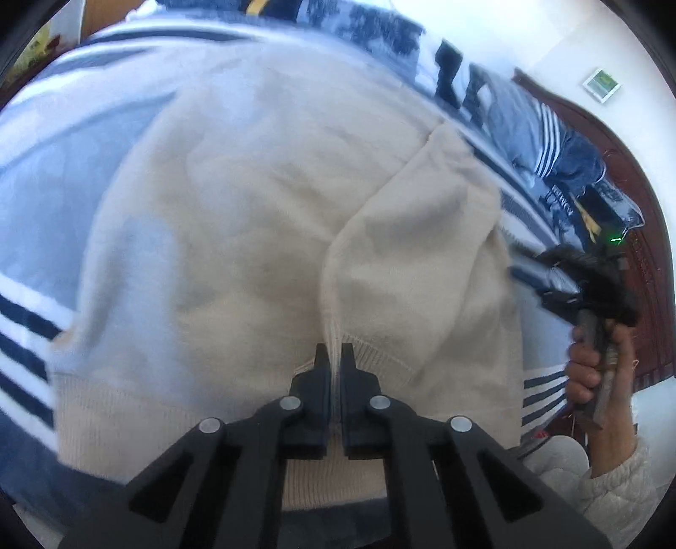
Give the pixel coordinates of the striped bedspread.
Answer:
[55,178]

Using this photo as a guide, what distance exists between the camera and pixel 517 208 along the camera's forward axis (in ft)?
1.804

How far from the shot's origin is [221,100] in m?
0.221

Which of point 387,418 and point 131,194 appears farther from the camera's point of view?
point 131,194

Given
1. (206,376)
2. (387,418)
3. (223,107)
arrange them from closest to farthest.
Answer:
1. (387,418)
2. (206,376)
3. (223,107)

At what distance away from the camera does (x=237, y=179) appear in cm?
19.2

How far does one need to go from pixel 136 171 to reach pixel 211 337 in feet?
0.525

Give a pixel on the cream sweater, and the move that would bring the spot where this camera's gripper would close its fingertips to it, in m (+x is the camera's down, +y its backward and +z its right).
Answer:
(237, 237), offset (-0.068, -0.047, -0.069)

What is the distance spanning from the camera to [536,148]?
1.923 ft

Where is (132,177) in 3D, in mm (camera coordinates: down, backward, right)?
(-89, -156, -168)

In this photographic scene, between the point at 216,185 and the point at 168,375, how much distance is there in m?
0.145

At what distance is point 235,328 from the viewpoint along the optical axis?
0.501ft

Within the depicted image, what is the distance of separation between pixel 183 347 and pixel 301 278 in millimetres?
93

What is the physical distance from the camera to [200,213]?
171mm

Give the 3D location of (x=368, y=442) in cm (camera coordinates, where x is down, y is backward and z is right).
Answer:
(4.8, -6.8, 1.0)

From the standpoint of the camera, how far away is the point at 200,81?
0.748ft

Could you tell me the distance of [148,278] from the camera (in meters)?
0.140
